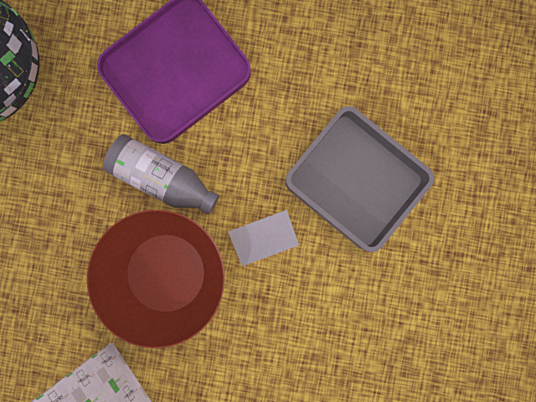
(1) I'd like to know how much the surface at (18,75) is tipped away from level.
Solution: ~0 degrees.
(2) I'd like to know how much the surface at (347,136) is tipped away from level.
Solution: ~0 degrees.
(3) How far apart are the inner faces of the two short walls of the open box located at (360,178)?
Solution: ~142 mm.
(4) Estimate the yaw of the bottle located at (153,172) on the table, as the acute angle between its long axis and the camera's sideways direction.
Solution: ~28 degrees.
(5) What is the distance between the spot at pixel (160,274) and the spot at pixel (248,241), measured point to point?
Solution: ~127 mm.
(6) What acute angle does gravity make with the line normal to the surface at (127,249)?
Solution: ~58 degrees.
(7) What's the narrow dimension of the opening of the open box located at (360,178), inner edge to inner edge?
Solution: ~123 mm.
